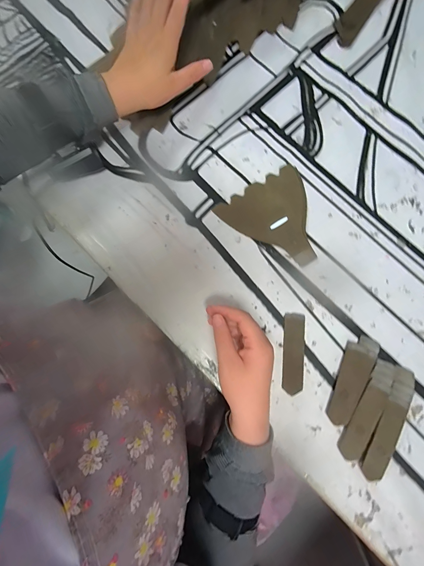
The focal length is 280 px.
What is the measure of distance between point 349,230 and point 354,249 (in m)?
0.03

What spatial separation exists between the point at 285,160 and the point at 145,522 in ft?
1.53

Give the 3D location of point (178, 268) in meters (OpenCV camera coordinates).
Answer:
(-0.048, -0.020, 0.396)

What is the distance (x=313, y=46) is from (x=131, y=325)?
554 mm

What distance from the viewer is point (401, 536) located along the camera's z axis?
33.0 centimetres

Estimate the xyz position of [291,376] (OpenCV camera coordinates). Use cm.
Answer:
(10.7, 12.6, 37.0)

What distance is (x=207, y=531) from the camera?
13.04 inches

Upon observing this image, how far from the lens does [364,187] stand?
42.1cm

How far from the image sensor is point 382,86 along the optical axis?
45.2 centimetres

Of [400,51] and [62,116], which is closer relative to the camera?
[62,116]

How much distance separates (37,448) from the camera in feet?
0.65

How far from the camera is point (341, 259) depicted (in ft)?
1.31

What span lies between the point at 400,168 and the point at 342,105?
138 mm

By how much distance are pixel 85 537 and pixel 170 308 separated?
243 millimetres

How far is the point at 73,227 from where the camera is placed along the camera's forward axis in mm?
401

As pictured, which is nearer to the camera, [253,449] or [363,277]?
[253,449]

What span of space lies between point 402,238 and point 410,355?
0.17 m

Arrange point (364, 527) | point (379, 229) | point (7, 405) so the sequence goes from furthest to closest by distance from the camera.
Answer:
point (379, 229) → point (364, 527) → point (7, 405)

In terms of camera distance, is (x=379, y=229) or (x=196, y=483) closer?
(x=196, y=483)

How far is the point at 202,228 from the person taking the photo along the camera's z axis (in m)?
0.41

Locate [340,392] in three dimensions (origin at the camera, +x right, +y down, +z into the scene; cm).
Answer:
(16.8, 14.3, 36.1)

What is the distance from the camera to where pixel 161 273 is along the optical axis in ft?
1.30

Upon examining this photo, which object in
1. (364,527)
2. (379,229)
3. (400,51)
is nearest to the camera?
(364,527)
